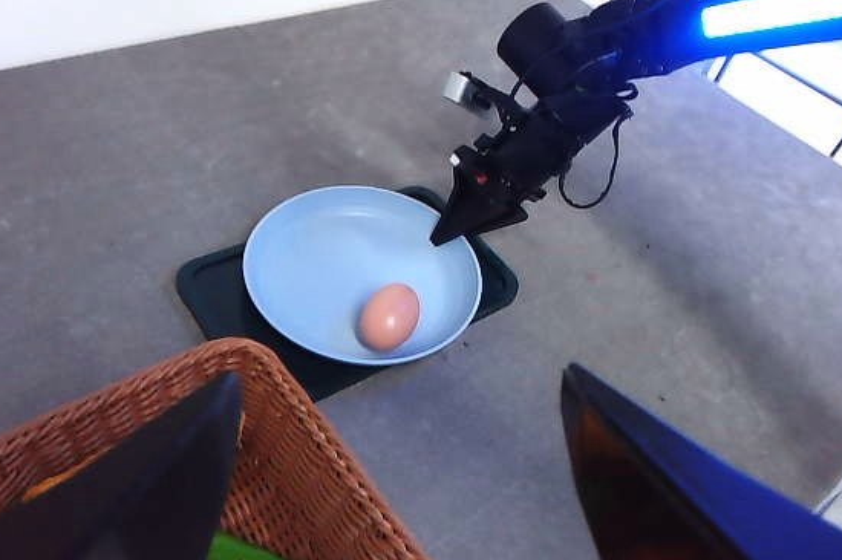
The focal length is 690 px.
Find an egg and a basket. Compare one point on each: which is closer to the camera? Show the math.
Egg: at (388, 315), depth ≈ 55.9 cm
Basket: at (283, 464), depth ≈ 45.7 cm
Depths: 45.7 < 55.9
Answer: basket
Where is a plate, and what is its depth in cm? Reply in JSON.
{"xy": [325, 257], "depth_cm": 62.8}
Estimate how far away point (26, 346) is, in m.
0.52
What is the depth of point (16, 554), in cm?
7.0
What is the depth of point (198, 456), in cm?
10.1
